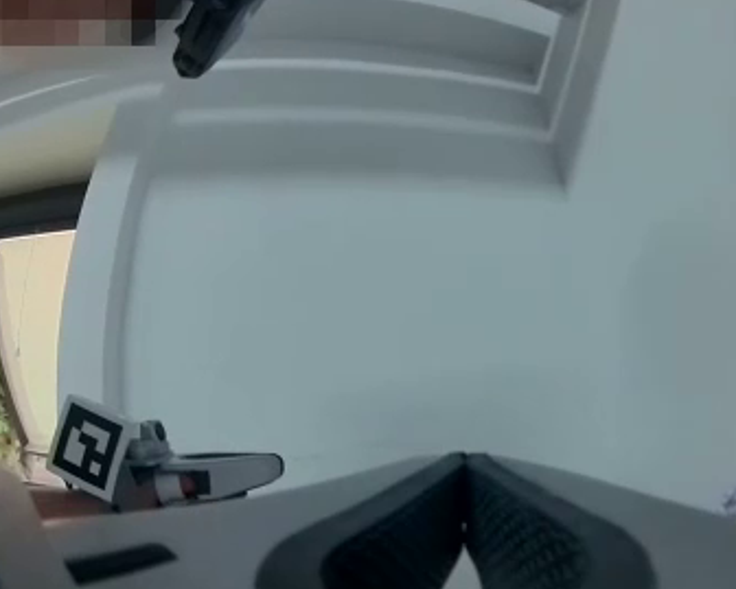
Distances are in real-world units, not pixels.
Point (358, 294) from point (360, 430), distance? Round it. Approx. 23 cm.
Point (677, 292) from point (437, 261), distance? Round it. Approx. 44 cm.
Point (719, 410) from point (472, 255), distance? Round it. Approx. 52 cm.
